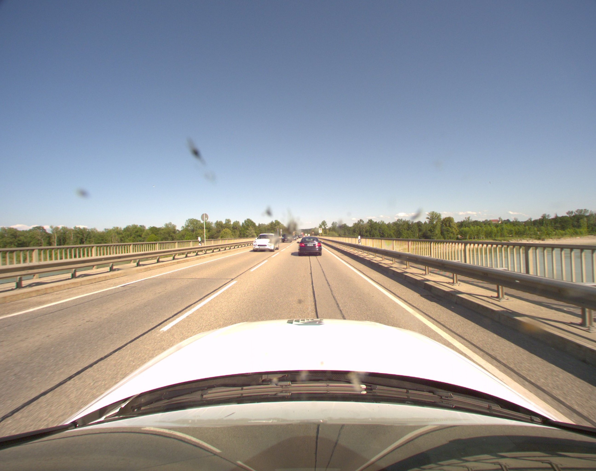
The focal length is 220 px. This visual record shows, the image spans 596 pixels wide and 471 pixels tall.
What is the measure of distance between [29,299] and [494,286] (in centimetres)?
1103

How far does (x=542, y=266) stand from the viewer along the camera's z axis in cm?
457

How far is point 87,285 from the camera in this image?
22.1ft

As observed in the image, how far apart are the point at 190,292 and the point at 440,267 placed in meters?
6.56

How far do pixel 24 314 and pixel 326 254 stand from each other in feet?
45.7

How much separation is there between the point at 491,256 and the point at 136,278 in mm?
11036

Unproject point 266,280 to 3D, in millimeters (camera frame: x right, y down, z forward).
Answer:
(-1173, 1508, 7321)

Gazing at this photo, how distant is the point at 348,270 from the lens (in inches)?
363

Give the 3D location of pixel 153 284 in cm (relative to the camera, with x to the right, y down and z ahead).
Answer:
(-461, 154, 690)

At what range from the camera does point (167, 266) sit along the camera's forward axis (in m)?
10.7

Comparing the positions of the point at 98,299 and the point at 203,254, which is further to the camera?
the point at 203,254

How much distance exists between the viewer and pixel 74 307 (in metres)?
4.80

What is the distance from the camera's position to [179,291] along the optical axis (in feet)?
20.0

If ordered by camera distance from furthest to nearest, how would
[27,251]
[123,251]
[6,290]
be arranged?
1. [123,251]
2. [27,251]
3. [6,290]

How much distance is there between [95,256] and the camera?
7.49m

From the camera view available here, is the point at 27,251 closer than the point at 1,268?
No

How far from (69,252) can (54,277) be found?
3.15ft

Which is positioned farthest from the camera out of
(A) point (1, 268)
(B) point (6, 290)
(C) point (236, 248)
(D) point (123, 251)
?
(C) point (236, 248)

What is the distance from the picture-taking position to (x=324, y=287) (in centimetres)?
630

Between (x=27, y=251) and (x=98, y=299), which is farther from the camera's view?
(x=27, y=251)

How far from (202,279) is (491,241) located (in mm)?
8692

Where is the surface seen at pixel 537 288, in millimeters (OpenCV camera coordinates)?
(3543, 803, 3356)

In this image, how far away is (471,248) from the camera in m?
6.74
